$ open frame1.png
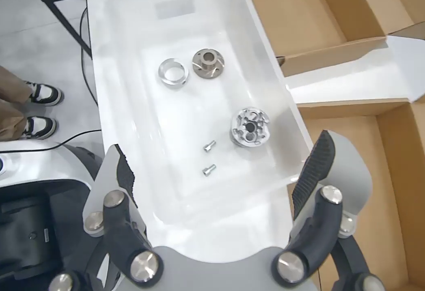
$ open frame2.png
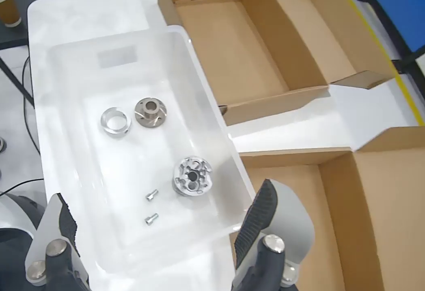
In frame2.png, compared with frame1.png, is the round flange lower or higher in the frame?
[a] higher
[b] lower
b

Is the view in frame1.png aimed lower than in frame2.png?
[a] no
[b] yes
b

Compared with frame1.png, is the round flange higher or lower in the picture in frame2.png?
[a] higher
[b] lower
b

